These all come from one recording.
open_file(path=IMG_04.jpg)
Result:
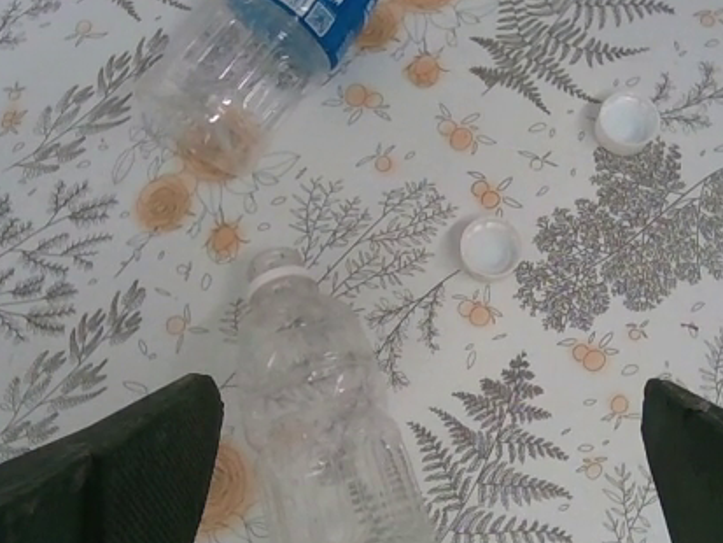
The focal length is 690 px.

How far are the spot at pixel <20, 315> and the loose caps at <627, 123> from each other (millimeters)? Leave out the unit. 324
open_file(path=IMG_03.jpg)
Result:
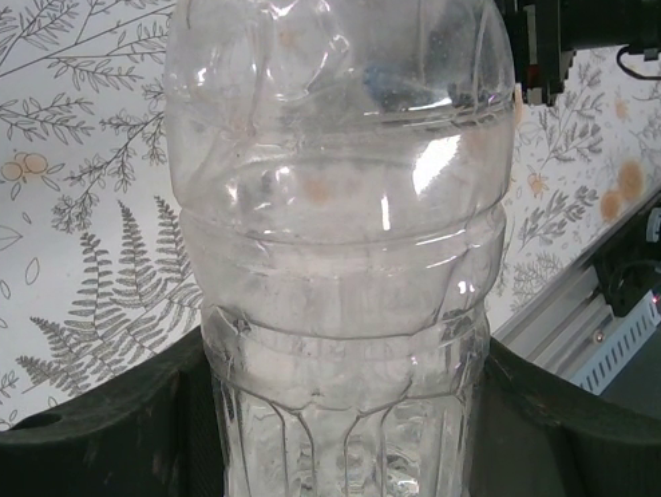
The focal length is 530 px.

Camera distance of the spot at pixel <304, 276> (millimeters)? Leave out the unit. 88
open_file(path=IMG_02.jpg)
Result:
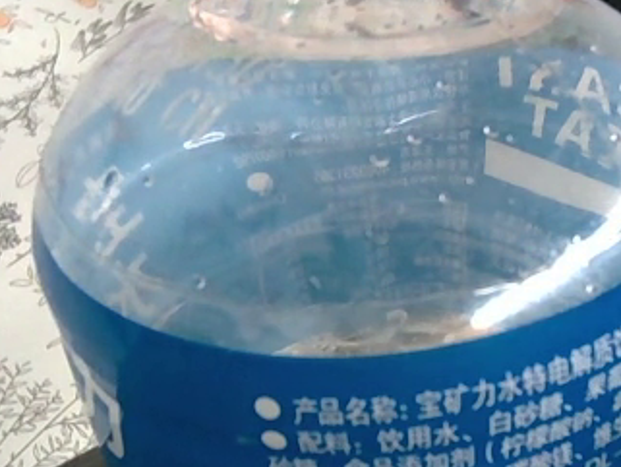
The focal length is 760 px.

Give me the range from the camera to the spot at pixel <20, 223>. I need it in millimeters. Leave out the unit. 422
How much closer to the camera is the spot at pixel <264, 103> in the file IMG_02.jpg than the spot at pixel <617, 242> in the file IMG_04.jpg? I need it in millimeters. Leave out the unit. 275
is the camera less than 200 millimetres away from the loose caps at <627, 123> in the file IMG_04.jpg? nope
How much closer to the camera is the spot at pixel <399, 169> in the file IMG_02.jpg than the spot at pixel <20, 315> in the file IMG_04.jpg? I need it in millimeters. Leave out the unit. 293
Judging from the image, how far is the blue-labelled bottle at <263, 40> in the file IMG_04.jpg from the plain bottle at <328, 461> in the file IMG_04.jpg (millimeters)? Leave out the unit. 217
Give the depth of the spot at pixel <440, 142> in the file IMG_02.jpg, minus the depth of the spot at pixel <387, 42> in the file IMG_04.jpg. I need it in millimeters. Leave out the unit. -319
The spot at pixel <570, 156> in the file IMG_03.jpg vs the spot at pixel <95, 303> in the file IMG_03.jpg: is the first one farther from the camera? yep
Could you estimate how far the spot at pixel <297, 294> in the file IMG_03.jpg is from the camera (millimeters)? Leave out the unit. 90
